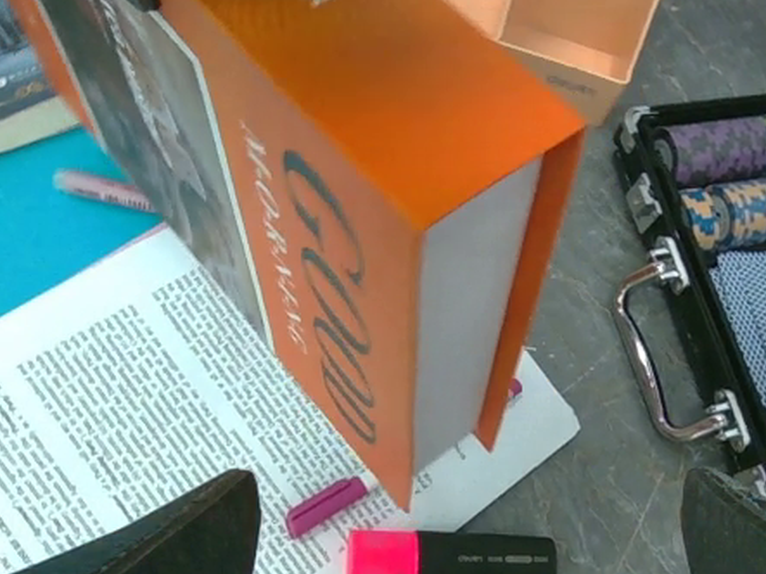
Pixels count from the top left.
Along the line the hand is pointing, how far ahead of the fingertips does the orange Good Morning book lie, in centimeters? 4.0
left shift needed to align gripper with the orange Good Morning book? yep
